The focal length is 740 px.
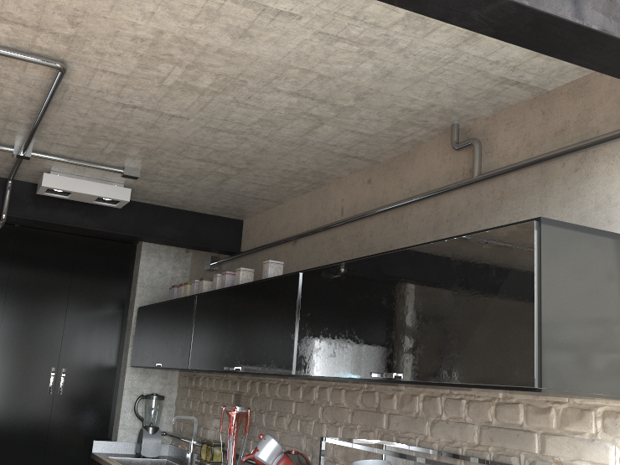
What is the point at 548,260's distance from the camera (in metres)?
1.85

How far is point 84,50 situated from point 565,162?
5.15 feet

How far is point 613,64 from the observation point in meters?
1.74

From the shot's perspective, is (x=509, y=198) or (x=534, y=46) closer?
(x=534, y=46)

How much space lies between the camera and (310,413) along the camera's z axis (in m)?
3.55

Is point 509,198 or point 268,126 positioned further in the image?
point 268,126

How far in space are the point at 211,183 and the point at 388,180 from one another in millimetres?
1070

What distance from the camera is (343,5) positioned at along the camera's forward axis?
1978mm

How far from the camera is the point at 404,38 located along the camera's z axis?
7.05 feet

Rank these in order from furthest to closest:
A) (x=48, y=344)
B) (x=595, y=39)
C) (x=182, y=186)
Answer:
(x=48, y=344) > (x=182, y=186) > (x=595, y=39)

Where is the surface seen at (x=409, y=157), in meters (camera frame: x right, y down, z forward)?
(0.41, -0.32, 3.12)

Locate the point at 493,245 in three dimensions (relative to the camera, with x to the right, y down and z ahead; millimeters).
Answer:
(483, 32, 1997)

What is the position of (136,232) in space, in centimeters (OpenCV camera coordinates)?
(-104, 0, 439)

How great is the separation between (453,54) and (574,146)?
17.7 inches

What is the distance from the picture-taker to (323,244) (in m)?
3.69

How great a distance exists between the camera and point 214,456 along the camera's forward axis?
13.3ft

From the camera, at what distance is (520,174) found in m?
2.51

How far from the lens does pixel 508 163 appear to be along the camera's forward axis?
2.57m

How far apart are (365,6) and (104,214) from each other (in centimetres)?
276

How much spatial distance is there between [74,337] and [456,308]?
3819mm

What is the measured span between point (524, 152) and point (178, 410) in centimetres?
358

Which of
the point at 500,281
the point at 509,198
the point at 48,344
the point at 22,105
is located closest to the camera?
the point at 500,281

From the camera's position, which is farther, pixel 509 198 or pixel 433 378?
pixel 509 198
